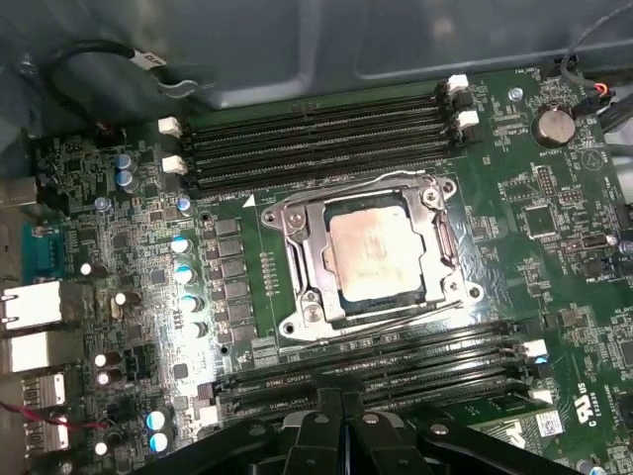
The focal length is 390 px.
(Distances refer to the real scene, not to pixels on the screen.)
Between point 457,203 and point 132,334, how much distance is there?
17.8 cm

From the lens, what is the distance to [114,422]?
0.176m

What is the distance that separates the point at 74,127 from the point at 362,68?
0.152 meters

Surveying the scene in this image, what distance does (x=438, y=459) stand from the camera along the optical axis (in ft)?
0.348

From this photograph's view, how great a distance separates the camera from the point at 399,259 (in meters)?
0.193

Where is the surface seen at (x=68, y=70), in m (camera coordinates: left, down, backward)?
(0.103, -0.072, -0.162)

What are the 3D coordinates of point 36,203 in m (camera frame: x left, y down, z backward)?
(0.125, -0.018, -0.173)

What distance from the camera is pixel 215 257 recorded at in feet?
0.643

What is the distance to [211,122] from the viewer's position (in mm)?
209

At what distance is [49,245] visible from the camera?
0.187 metres

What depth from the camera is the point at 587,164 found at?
216mm

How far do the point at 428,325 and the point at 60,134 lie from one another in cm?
21.5

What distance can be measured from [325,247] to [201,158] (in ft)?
0.261

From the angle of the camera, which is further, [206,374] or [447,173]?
[447,173]

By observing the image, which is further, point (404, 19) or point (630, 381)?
point (630, 381)

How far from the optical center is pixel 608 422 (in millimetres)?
191

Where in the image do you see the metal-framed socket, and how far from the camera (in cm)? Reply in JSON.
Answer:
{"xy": [372, 257], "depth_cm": 19.3}
